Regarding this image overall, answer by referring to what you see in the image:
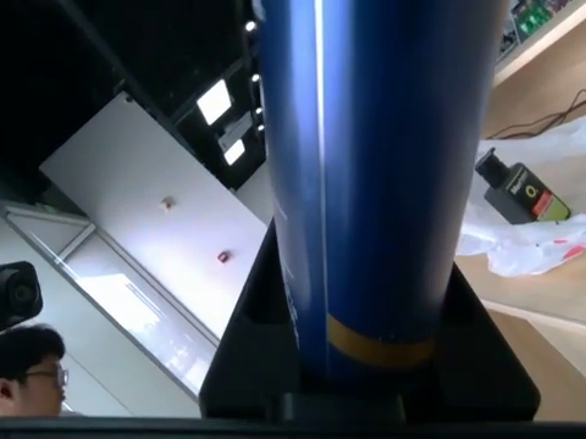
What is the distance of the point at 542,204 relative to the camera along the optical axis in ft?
1.710

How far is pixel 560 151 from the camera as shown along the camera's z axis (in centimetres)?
51.5

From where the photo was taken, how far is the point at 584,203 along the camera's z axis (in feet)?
1.626

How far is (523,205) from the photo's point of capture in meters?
0.527

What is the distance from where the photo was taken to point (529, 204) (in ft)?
1.724
